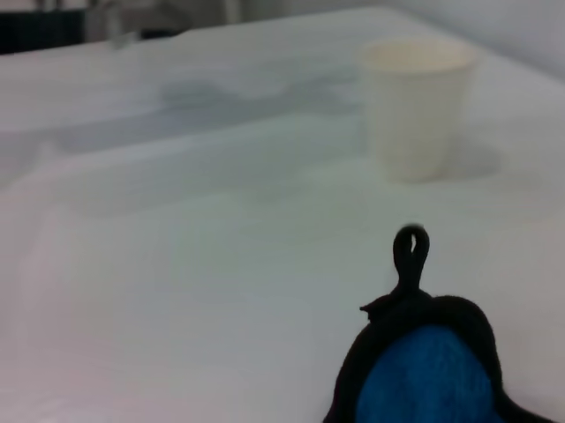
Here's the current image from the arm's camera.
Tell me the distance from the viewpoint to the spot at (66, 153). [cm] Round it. 43cm.
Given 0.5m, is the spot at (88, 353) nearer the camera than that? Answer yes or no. Yes.
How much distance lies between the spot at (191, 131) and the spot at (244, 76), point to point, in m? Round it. 0.13m.
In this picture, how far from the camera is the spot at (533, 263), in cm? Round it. 29cm.
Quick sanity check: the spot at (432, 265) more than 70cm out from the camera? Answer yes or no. No.
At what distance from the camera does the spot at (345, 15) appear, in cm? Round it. 73cm.
